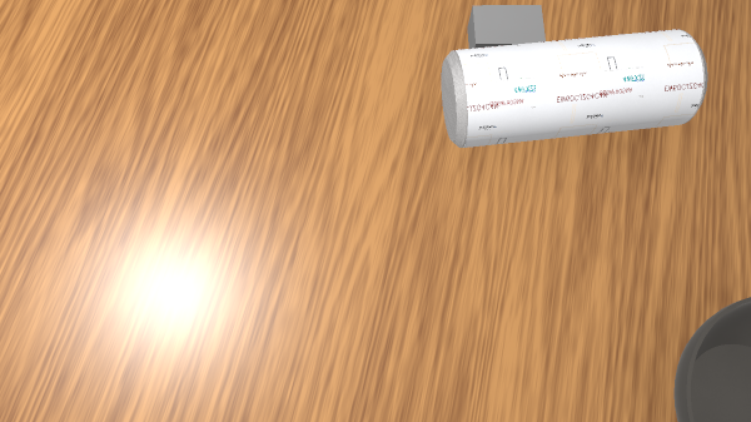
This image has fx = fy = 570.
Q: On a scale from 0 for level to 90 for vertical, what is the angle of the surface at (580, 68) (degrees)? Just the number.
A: 4
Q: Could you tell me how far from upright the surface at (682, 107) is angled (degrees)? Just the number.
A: 27
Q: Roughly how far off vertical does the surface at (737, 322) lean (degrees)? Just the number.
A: 29
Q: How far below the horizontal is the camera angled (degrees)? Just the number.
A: 74
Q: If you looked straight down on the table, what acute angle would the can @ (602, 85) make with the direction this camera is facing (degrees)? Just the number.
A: 86
